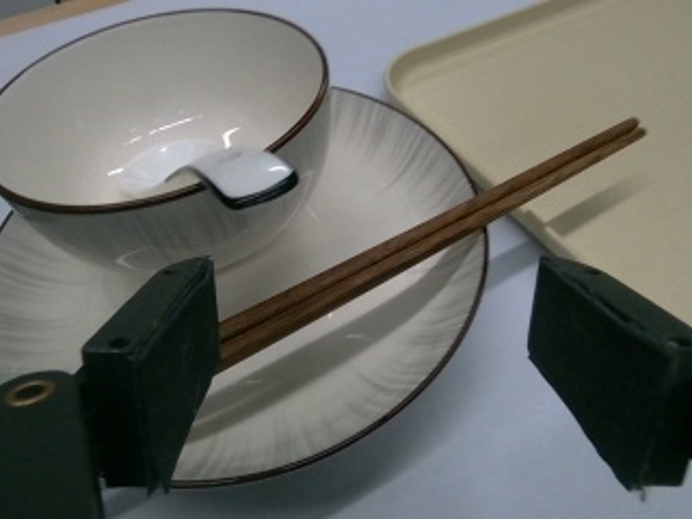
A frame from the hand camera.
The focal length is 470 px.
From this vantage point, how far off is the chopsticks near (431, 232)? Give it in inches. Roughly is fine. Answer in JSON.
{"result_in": 6}
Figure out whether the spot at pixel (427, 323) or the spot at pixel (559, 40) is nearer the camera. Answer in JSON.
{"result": "spot at pixel (427, 323)"}
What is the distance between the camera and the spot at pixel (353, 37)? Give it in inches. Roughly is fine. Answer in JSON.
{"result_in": 12}
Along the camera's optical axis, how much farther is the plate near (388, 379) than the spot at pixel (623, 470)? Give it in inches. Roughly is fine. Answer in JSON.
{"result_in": 3}
